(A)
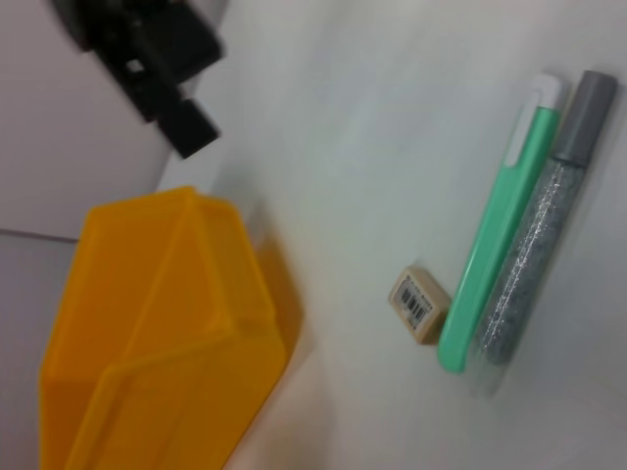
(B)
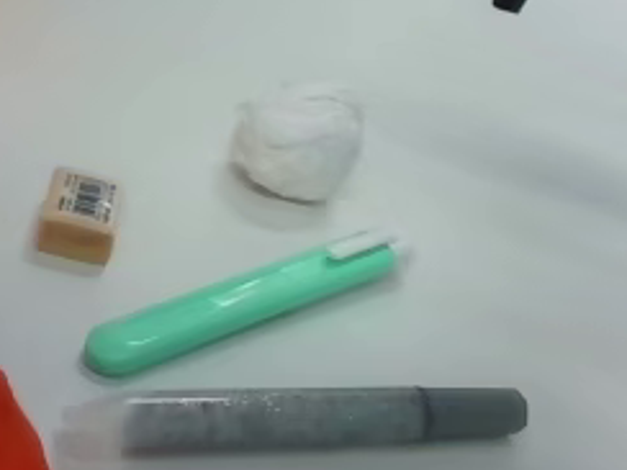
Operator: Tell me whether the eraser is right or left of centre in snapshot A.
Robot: right
